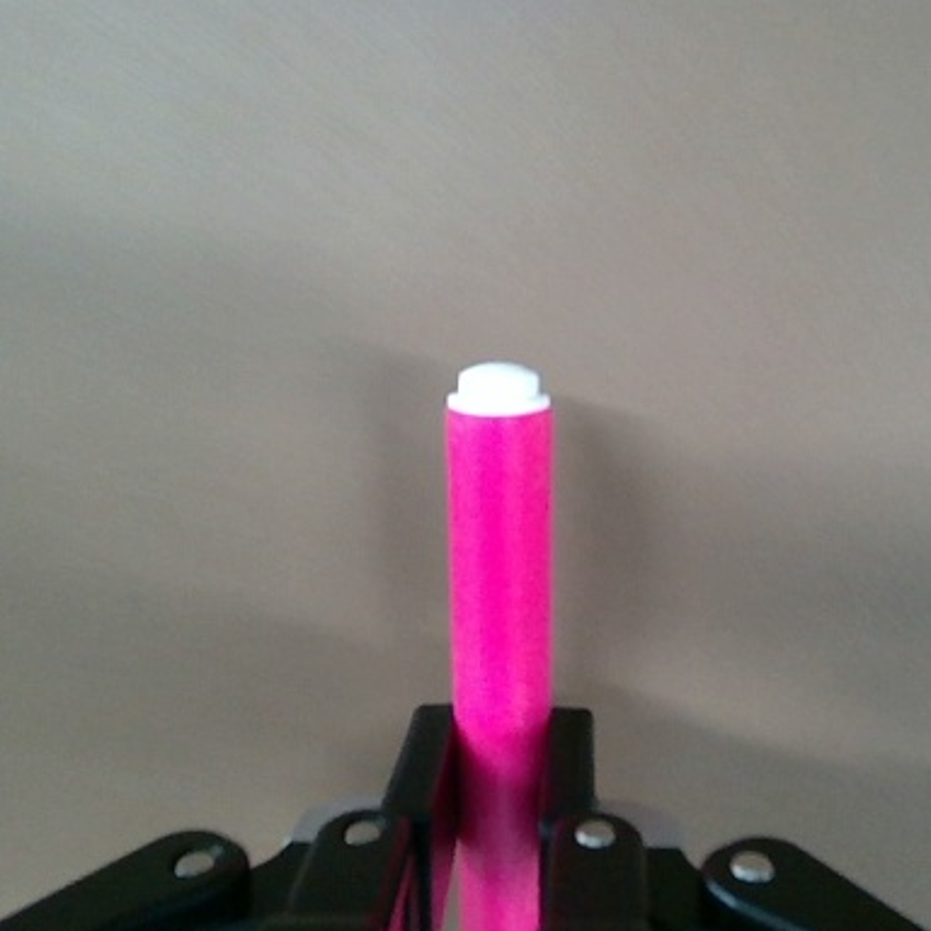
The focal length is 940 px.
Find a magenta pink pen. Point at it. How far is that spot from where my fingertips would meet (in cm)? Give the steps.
Where the fingertips would meet: at (509, 769), depth ≈ 16.4 cm
Magenta pink pen: at (498, 580), depth ≈ 13.5 cm
Forward = object depth - fingertip depth = 13.5 - 16.4 = -2.9 cm
Right of the fingertips ≈ 0.0 cm
Down from the fingertips ≈ -3.8 cm
Straight-line distance = √(forward² + right² + down²) = √((-2.9)² + 0.0² + (-3.8)²) = 4.8 cm
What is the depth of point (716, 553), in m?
0.175
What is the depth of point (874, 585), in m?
0.174
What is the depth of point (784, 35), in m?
0.163
